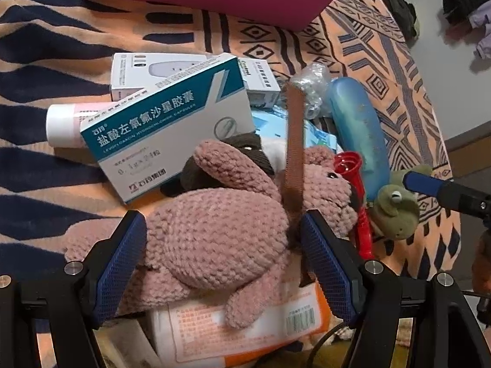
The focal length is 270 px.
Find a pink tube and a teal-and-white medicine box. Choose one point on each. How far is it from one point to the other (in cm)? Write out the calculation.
Pink tube: pixel (66, 125), depth ≈ 16.4 cm
Teal-and-white medicine box: pixel (170, 125), depth ≈ 17.6 cm
Offset in the image plane ≈ 7.5 cm
Depth offset = 17.6 - 16.4 = 1.2 cm
Total distance = sqrt(offset in the image plane^2 + depth offset^2) = sqrt(7.5^2 + 1.2^2) = 7.6 cm
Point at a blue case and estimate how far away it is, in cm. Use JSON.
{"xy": [357, 122], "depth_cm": 27.4}
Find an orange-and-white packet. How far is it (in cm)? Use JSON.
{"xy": [246, 333], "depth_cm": 14.1}
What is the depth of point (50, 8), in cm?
20.8
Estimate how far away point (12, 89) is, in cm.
17.3
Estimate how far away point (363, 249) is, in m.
0.238
